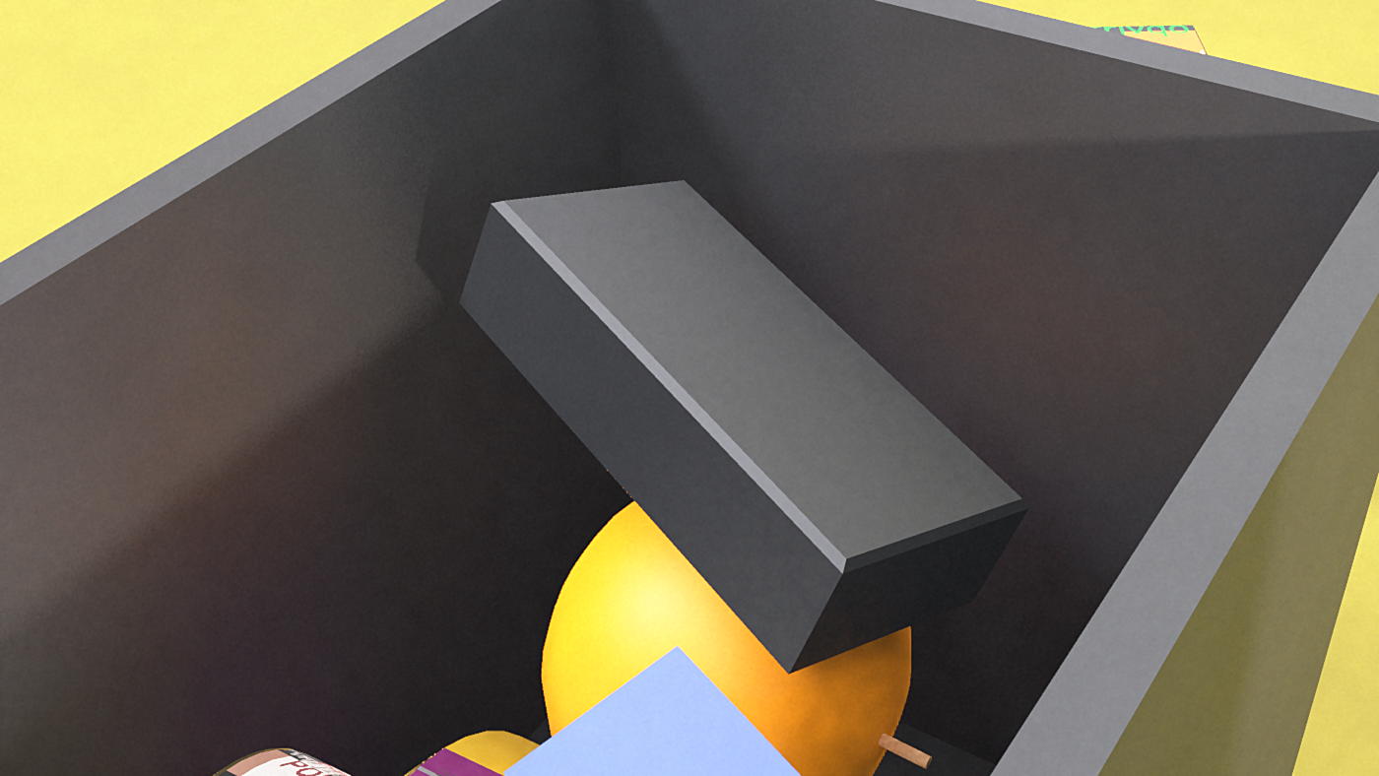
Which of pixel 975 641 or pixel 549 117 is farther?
pixel 975 641

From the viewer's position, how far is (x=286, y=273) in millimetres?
337

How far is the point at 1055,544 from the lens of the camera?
0.417 meters

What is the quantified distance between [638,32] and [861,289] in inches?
3.15

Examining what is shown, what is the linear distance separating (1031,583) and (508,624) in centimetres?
13.7

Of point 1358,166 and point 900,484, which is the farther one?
point 1358,166

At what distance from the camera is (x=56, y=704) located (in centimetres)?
32.1

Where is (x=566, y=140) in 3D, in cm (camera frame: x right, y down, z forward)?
(-2.9, -5.9, 40.6)

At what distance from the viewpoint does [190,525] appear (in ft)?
1.106

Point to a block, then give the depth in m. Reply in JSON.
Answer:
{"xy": [739, 417], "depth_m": 0.298}

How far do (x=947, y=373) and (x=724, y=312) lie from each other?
0.100 meters

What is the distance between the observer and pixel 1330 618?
1.249 feet

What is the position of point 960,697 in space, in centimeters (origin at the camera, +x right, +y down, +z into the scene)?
(7.4, 8.4, 46.7)

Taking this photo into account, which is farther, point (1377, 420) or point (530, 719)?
point (530, 719)

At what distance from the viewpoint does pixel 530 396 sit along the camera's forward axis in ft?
1.406

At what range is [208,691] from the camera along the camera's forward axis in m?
0.358

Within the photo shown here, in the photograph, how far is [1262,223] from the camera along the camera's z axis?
33.9 cm

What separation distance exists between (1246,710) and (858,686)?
0.069 m
